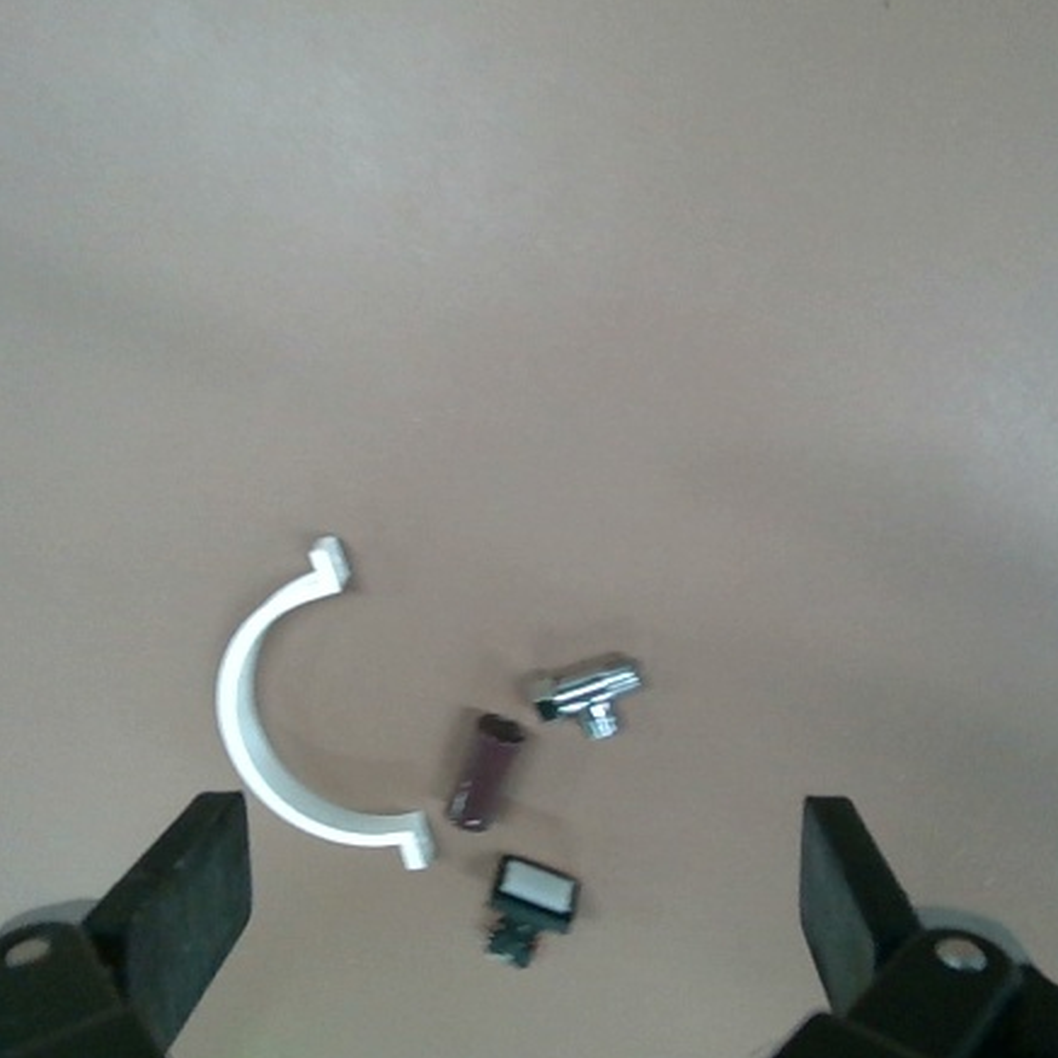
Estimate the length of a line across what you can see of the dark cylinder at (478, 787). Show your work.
Actual size ≈ 6.6 cm
Endpoints: (463, 829), (504, 720)
Apparent size = √((504 − 463)² + (829 − 720)²) = 116 px
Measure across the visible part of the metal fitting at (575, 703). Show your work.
Actual size ≈ 5.7 cm
Endpoints: (539, 713), (638, 688)
Apparent size = √((638 − 539)² + (713 − 688)²) = 102 px
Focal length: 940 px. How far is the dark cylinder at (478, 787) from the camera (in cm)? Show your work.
Depth = focal length × actual size ÷ apparent size = 940 × 6.6 ÷ 116 = 53.5 cm
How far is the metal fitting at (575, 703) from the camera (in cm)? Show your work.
Depth = focal length × actual size ÷ apparent size = 940 × 5.7 ÷ 102 = 52.5 cm
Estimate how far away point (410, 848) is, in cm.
54.2
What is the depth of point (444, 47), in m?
0.48
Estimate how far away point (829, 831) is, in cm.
14.1
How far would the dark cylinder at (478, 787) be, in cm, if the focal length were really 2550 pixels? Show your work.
Depth = focal length × actual size ÷ apparent size = 2550 × 6.6 ÷ 116 = 145.1 cm
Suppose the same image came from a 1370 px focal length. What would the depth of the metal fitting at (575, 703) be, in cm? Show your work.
Depth = focal length × actual size ÷ apparent size = 1370 × 5.7 ÷ 102 = 76.6 cm
